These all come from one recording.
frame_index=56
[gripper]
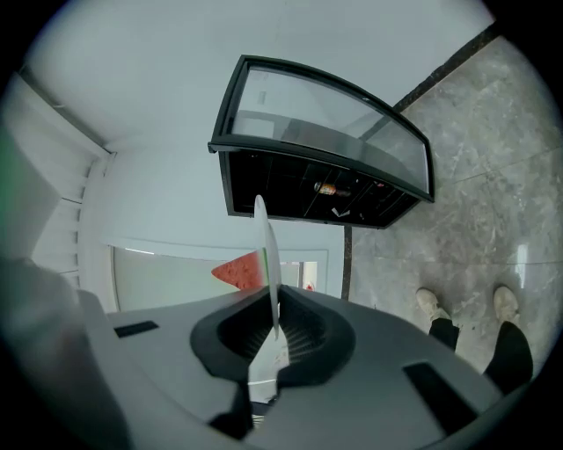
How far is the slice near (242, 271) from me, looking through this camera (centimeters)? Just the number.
13.4
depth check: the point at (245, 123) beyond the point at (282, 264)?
no
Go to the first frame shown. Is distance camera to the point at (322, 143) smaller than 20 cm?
no
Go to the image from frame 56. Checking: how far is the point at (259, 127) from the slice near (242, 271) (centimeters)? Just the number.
36.8
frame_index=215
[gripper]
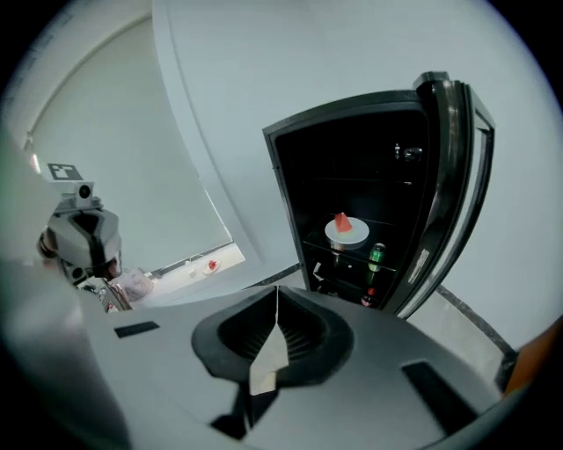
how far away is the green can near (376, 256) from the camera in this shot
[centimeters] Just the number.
45.6
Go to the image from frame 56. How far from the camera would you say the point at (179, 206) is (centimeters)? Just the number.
96.1
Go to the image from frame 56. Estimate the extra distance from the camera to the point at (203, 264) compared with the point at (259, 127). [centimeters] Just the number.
71.6
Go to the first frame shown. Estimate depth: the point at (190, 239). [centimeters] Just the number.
98.2
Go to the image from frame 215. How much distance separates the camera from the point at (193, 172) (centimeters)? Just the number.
70.6
